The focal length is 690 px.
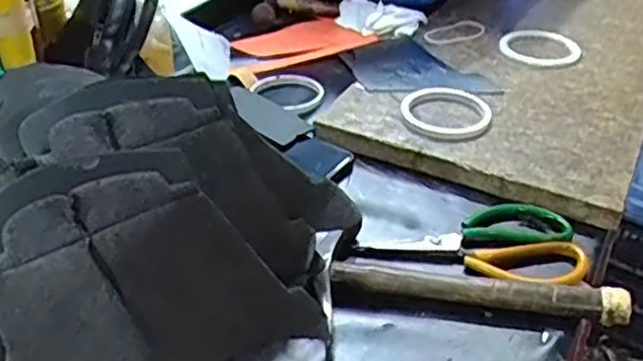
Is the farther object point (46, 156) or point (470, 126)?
point (470, 126)

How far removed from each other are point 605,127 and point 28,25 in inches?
22.23

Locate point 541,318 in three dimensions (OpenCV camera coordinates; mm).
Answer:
(163, 102, 509)

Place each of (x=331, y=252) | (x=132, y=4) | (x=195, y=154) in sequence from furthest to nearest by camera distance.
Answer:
1. (x=132, y=4)
2. (x=331, y=252)
3. (x=195, y=154)

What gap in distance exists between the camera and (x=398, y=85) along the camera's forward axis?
768 mm

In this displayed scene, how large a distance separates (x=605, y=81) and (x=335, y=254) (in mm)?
418

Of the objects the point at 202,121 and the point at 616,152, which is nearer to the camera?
the point at 202,121

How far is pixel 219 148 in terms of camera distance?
18.58 inches

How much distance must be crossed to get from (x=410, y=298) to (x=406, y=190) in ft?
0.497

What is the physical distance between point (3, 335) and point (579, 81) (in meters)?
0.635

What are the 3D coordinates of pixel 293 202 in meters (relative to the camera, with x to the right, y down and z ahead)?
(-0.021, 0.016, 0.510)

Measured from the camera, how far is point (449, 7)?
968 millimetres

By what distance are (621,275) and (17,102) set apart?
1.133 m

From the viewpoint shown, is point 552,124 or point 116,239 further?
point 552,124

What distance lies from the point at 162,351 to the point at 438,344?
0.197 metres

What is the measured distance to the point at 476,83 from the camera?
757 millimetres

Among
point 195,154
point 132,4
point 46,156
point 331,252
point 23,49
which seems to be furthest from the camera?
point 132,4

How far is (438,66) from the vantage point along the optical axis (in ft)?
2.630

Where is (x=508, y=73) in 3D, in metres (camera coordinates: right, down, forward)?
(0.212, -0.121, 0.783)

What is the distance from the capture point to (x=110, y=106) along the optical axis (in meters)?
0.443

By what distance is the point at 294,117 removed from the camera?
0.732 metres

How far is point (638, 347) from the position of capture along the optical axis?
1313 millimetres

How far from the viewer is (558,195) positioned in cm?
61.2
